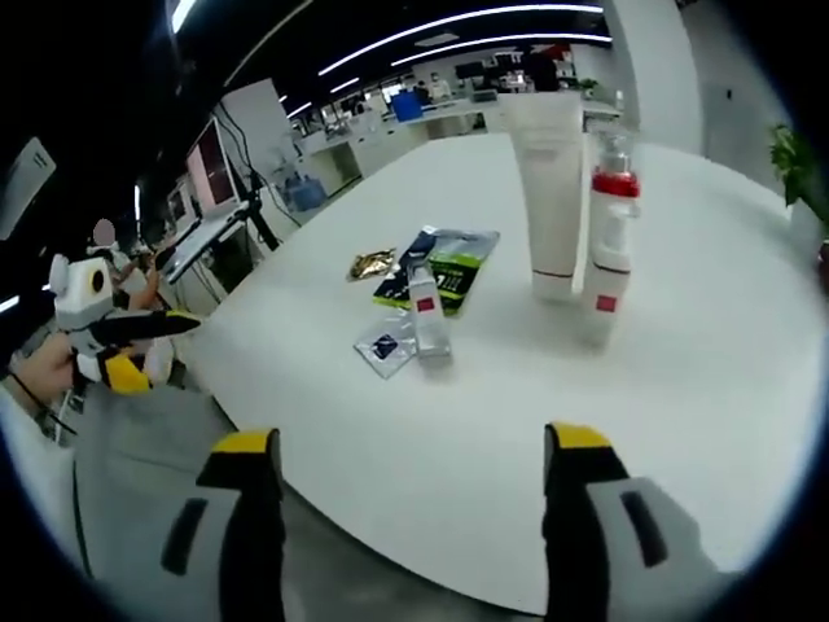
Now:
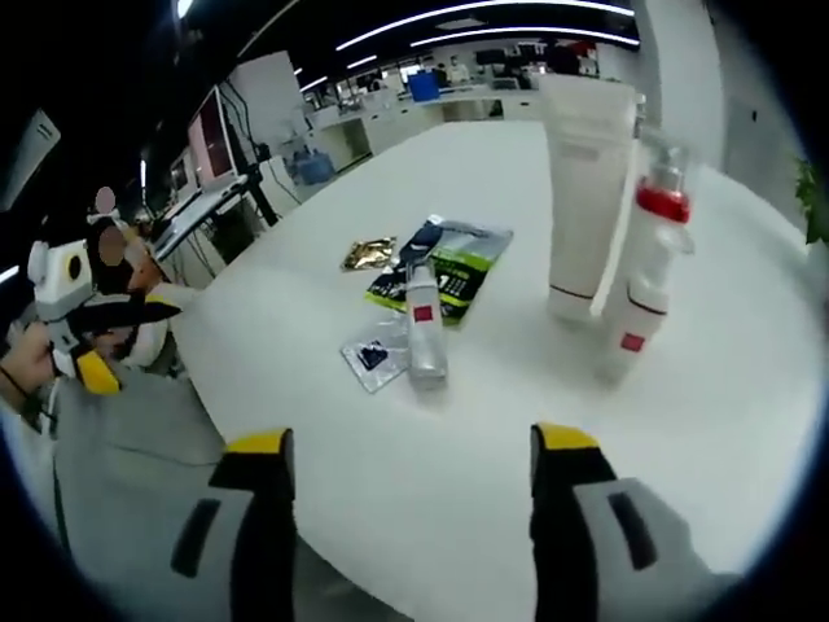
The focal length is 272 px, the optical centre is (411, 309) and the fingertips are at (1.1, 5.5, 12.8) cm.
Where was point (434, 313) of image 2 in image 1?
[435, 303]
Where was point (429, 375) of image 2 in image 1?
[435, 353]
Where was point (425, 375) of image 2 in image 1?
[432, 353]
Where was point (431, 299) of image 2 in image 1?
[432, 292]
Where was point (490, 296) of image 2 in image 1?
[482, 288]
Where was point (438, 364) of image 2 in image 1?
[442, 343]
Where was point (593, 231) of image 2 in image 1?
[563, 220]
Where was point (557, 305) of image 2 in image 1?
[543, 289]
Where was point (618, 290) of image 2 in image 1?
[590, 265]
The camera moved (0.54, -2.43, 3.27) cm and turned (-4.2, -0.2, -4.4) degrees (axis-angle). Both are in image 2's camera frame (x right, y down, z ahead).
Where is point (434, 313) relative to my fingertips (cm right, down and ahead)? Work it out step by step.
In image 1: (435, 303)
Lens distortion: small
With the camera's turn undone = (435, 303) rotated by (4.2, 0.2, 4.4) degrees = (437, 285)
Parallax in y = 285 - 313 = -28 px
Pixels from centre = 285 - 309 = -24 px
Depth = (focal length * move down - pixels from centre * move ahead) / parallax = (272 * (-2.43) - (-24) * 3.27) / (-28) = (-660.96 - (-78.48)) / (-28) = -582.48 / (-28) = 20.8 cm
Right of the camera = (x - centre x) * depth / focal length = (434 - 411) * 20.8 / 272 = 1.8 cm
Down from the camera = (y - centre y) * depth / focal length = (313 - 309) * 20.8 / 272 = 0.3 cm
From the fingertips = (right, down, depth) - fingertips = (1.8, 0.3, 20.8) - (1.1, 5.5, 12.8) = (0.7, -5.2, 8.0) cm
Between the fingers? no
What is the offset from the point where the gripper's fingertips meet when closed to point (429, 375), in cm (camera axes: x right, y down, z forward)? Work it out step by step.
In image 1: (435, 353)
Lens distortion: small
With the camera's turn undone = (435, 353) rotated by (4.2, 0.2, 4.4) degrees = (433, 334)
Parallax in y = 334 - 375 = -41 px
Pixels from centre = 334 - 309 = 25 px
Depth = (focal length * move down - pixels from centre * move ahead) / parallax = (272 * (-2.43) - 25 * 3.27) / (-41) = (-660.96 - 81.75) / (-41) = -742.71 / (-41) = 18.1 cm
Right of the camera = (x - centre x) * depth / focal length = (429 - 411) * 18.1 / 272 = 1.2 cm
Down from the camera = (y - centre y) * depth / focal length = (375 - 309) * 18.1 / 272 = 4.4 cm
From the fingertips = (right, down, depth) - fingertips = (1.2, 4.4, 18.1) - (1.1, 5.5, 12.8) = (0.1, -1.1, 5.3) cm
Between the fingers? no
